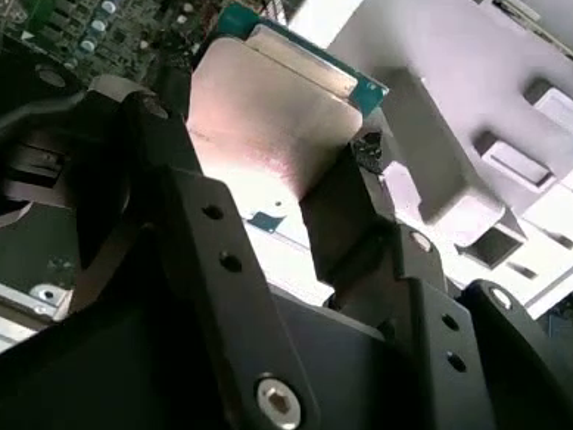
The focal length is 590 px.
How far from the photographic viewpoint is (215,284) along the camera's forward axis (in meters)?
0.07

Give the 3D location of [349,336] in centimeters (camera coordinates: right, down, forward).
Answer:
(0.9, 1.8, 9.0)

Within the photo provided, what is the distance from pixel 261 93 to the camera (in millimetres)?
137

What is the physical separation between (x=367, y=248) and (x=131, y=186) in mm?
55

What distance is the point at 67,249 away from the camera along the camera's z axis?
0.31m

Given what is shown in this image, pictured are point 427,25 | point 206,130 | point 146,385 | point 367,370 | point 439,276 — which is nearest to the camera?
point 146,385

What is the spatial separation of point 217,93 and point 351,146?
0.04m

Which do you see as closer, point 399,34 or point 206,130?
point 206,130

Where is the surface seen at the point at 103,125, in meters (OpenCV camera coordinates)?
(-0.034, -0.017, 0.105)

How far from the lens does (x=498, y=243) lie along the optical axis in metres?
0.45

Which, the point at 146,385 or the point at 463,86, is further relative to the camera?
the point at 463,86

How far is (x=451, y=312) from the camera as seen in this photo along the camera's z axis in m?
0.10

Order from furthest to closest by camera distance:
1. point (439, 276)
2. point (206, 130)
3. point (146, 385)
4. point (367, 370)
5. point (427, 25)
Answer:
1. point (427, 25)
2. point (206, 130)
3. point (439, 276)
4. point (367, 370)
5. point (146, 385)

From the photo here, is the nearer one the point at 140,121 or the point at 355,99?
the point at 140,121

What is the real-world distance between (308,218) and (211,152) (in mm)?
30

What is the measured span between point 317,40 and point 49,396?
0.545 ft

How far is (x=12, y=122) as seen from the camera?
0.09 meters

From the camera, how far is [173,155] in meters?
0.10

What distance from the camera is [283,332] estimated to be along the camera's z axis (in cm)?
7.4

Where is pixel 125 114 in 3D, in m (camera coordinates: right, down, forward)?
(-0.030, -0.019, 0.108)

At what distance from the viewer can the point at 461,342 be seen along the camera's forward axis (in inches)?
3.75

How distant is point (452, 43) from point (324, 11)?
0.21m

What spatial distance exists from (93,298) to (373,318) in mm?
49
